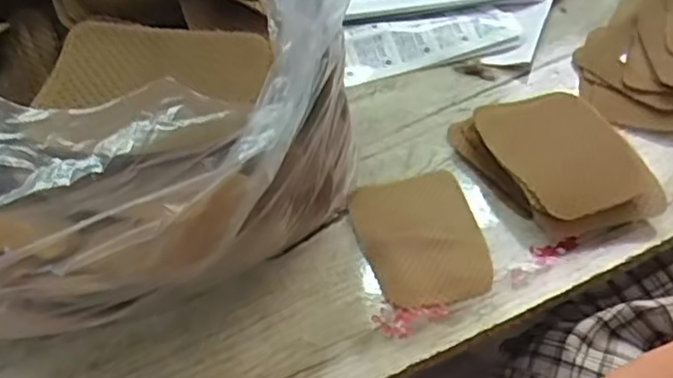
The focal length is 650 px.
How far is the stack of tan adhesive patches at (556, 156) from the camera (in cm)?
52.0
